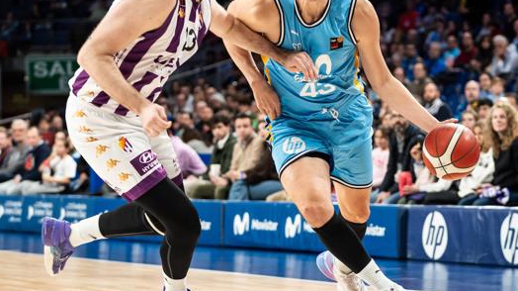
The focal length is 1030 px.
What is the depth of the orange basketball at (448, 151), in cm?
531.6
